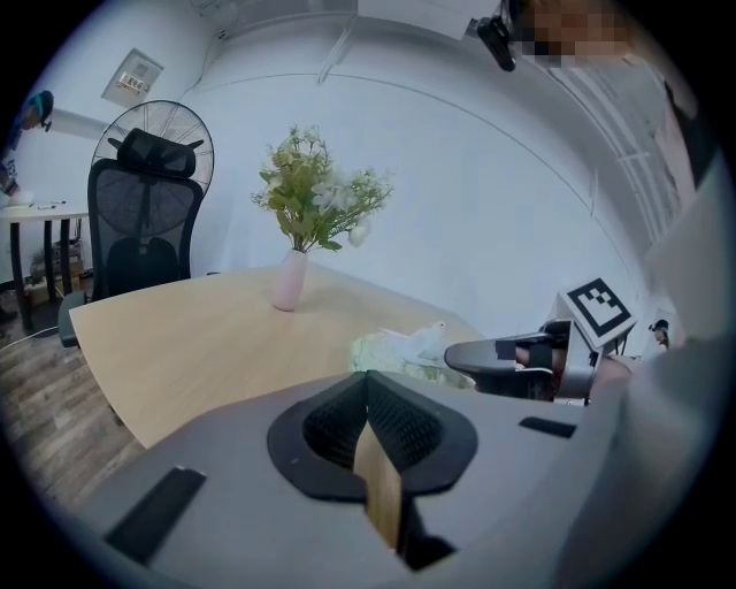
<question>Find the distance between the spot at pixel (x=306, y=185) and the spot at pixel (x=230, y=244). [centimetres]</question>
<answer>117.4 centimetres</answer>
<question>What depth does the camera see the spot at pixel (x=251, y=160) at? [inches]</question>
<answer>35.2 inches</answer>
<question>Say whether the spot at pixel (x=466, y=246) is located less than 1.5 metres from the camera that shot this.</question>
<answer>yes</answer>
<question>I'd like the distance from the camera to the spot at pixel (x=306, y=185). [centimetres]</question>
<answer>24.4 centimetres</answer>
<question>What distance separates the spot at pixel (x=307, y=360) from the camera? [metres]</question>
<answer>0.228 metres</answer>
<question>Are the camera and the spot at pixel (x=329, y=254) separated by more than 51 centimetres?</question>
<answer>yes</answer>
